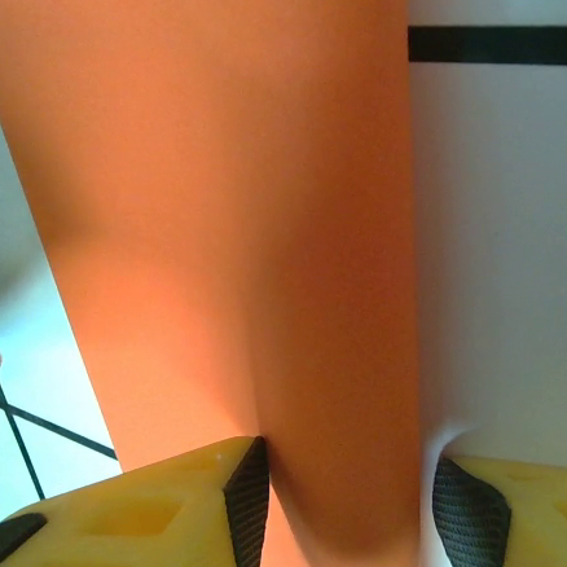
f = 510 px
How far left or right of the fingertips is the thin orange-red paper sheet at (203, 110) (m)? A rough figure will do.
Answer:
left 0.02
